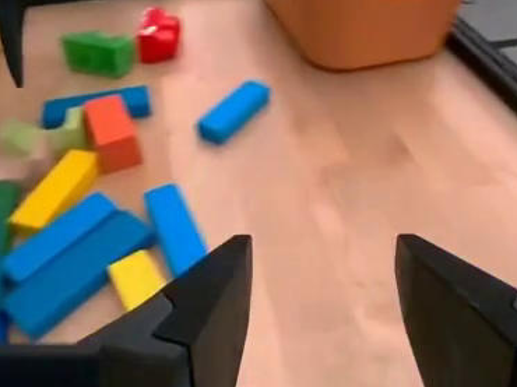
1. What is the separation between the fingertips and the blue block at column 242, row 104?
Roughly 29.3 cm
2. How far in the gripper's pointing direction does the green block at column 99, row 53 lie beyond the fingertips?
Roughly 35.2 cm
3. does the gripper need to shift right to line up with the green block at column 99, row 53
Nope
